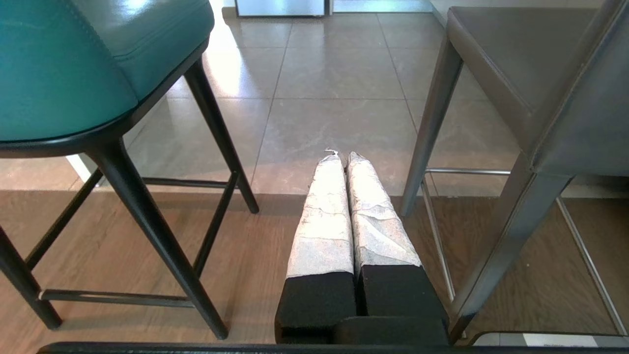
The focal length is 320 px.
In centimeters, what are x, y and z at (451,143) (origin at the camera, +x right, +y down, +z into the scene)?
(50.1, -15.0, 117.8)

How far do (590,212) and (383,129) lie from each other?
70.1 centimetres

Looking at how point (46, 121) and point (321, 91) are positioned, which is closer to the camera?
point (46, 121)

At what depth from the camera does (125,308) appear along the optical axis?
76.4 centimetres

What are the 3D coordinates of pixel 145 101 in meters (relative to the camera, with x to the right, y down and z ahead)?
(-0.219, -0.104, 0.399)

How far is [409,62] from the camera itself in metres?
1.641

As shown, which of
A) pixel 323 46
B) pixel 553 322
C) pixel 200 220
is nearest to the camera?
pixel 553 322

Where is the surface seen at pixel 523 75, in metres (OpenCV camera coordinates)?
(0.240, -0.126, 0.366)

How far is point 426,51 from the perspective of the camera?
1.727 metres

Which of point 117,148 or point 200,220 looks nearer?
point 117,148

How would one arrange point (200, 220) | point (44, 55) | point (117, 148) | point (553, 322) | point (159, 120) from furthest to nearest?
point (159, 120), point (200, 220), point (553, 322), point (117, 148), point (44, 55)

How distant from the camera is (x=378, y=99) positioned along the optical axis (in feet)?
4.596

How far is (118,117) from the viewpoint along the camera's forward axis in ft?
1.210

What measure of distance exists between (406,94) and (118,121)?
4.200 ft

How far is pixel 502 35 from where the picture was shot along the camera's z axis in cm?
44.9

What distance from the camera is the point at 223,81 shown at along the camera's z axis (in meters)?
1.528

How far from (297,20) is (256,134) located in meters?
1.231

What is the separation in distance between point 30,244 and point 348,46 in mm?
1640

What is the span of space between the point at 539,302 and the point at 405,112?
2.718 ft

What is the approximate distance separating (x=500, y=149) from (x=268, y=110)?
0.917 m

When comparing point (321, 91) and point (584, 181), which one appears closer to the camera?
point (584, 181)

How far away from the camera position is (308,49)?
69.82 inches

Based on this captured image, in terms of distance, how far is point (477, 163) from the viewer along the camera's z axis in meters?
1.098
